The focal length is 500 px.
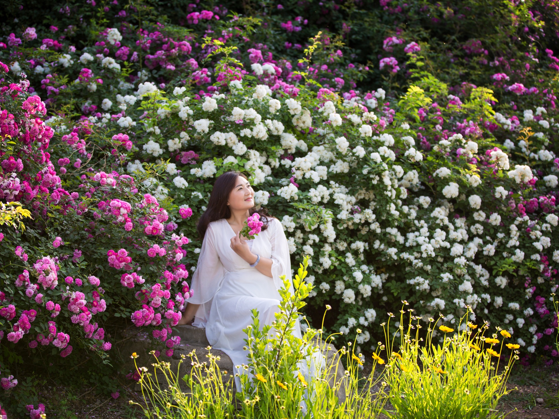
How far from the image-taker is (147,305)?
117 inches

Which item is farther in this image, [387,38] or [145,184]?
[387,38]

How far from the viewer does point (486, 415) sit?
8.62ft

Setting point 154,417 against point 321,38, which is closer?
point 154,417

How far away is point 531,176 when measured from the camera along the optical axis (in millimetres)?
4972

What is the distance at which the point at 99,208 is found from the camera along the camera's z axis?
3.09 m

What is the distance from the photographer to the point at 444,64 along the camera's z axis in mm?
7137

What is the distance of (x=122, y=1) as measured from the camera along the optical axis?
660cm

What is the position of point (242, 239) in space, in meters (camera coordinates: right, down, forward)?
(-0.26, 0.21, 3.46)

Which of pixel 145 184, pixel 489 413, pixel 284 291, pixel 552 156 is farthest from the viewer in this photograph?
pixel 552 156

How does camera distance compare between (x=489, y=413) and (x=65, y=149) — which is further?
(x=65, y=149)

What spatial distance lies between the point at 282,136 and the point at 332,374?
92.3 inches

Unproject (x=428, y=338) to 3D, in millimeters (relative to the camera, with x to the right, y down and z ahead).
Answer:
(1001, 871, 3388)

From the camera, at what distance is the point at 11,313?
2.36 m

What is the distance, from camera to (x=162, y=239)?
10.8 feet

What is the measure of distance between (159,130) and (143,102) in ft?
0.99

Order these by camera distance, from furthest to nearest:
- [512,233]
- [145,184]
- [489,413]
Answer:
1. [512,233]
2. [145,184]
3. [489,413]

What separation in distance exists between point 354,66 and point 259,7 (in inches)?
78.9

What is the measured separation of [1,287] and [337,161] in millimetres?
2960

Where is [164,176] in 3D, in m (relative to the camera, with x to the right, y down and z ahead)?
(-0.83, -0.24, 3.61)

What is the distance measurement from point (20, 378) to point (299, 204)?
2314 millimetres

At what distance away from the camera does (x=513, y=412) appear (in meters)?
3.49

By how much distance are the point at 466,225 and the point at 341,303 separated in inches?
62.5
